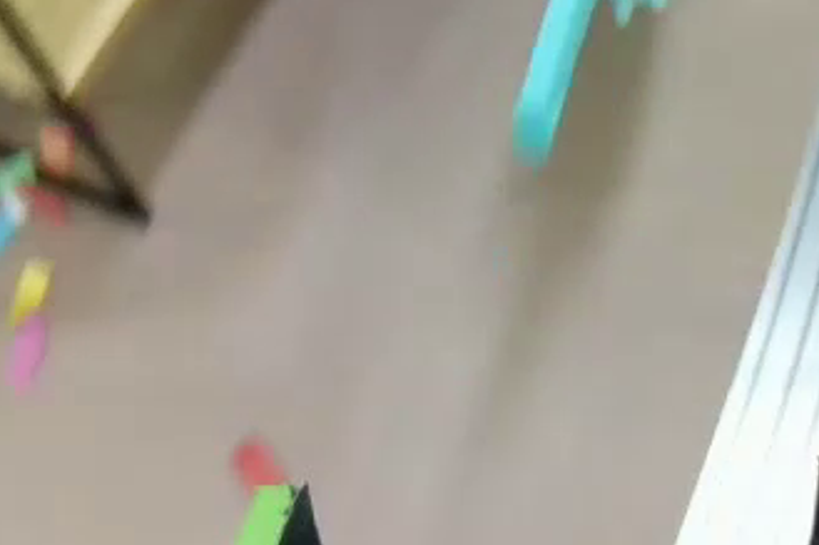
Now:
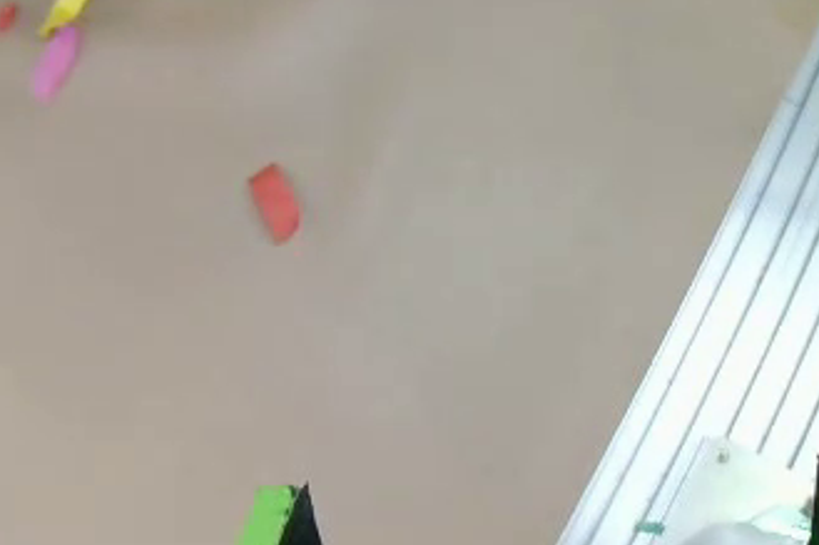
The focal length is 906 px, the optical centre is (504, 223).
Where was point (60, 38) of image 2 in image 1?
[27, 326]
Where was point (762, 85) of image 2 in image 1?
[741, 284]
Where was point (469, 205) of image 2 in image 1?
[455, 459]
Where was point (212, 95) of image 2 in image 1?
[185, 374]
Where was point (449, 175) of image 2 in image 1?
[431, 431]
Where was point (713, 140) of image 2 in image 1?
[696, 352]
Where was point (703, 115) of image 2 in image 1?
[682, 327]
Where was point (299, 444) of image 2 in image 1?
out of view
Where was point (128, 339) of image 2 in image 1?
out of view
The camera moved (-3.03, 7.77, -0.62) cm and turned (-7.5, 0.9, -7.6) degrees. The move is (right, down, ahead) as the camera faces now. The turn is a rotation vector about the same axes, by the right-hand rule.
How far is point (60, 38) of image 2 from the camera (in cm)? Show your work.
Same point in image 1: (27, 326)
Lens distortion: too large to triangulate
Depth by eye ~ 54.6 cm
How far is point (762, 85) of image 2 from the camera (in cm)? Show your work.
Same point in image 1: (741, 284)
Lens distortion: too large to triangulate
Depth by eye ~ 60.2 cm
